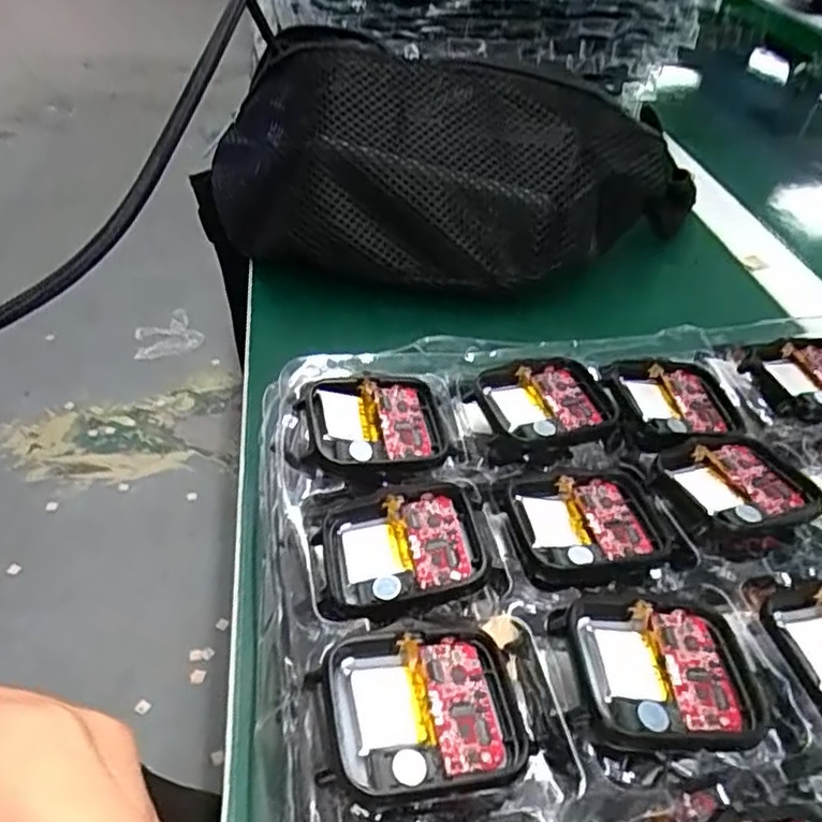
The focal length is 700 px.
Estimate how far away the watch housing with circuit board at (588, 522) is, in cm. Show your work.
Edge pixels: (511, 531), (665, 531)
Physical size ≈ 4.6 cm
Apparent size = 665 - 511 = 154 px
Depth = focal length × physical size / apparent size = 700 × 4.6 / 154 = 20.9 cm
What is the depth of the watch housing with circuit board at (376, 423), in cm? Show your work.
Edge pixels: (310, 430), (445, 430)
Physical size ≈ 4.4 cm
Apparent size = 445 - 310 = 135 px
Depth = focal length × physical size / apparent size = 700 × 4.4 / 135 = 22.8 cm
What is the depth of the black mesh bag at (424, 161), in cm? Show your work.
Edge pixels: (225, 130), (682, 223)
Physical size ≈ 25.9 cm
Apparent size = √((682 - 225)² + (223 - 130)²) = 466 px
Depth = focal length × physical size / apparent size = 700 × 25.9 / 466 = 38.9 cm
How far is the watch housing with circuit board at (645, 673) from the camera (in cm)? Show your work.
Edge pixels: (565, 674), (753, 676)
Physical size ≈ 4.6 cm
Apparent size = √((753 - 565)² + (676 - 674)²) = 188 px
Depth = focal length × physical size / apparent size = 700 × 4.6 / 188 = 17.1 cm
